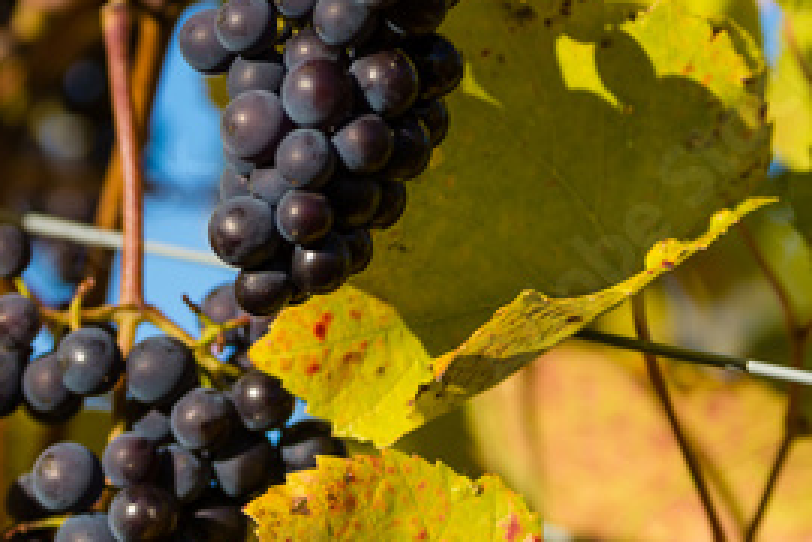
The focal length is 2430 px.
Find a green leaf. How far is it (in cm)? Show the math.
Pixel: (533, 203)
Opposite edges: (317, 408), (726, 28)
Size in the image = √((726 − 317)² + (408 − 28)²) = 558 px
Physical size ≈ 12.4 cm
Depth = focal length × physical size / size in the image = 2430 × 12.4 / 558 = 54.0 cm
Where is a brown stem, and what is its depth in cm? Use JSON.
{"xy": [127, 143], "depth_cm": 55.4}
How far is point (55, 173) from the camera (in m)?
0.879
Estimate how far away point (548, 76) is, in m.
0.547
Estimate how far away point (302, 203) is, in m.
0.469
